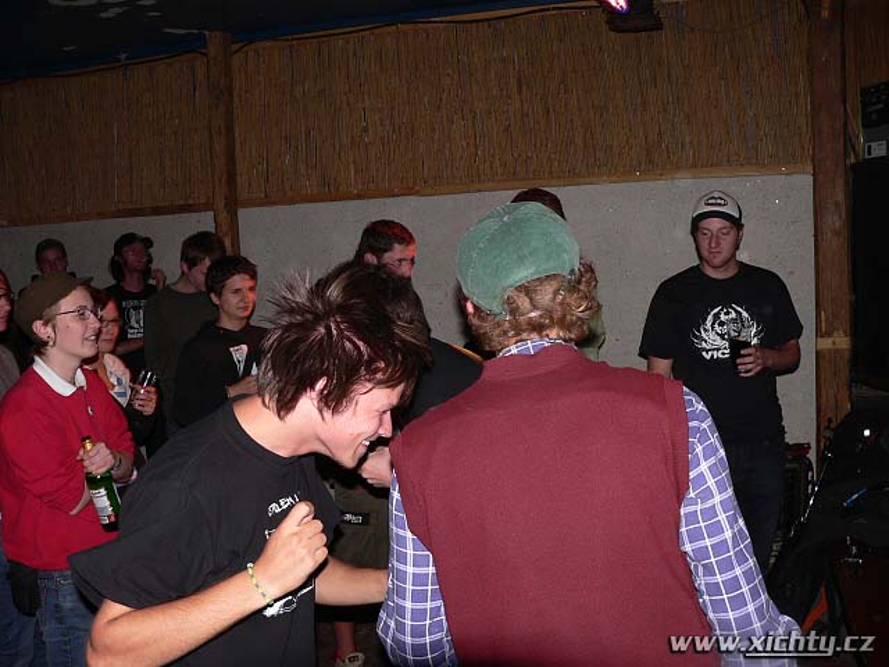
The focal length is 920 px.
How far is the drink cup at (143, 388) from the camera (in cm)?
305.0
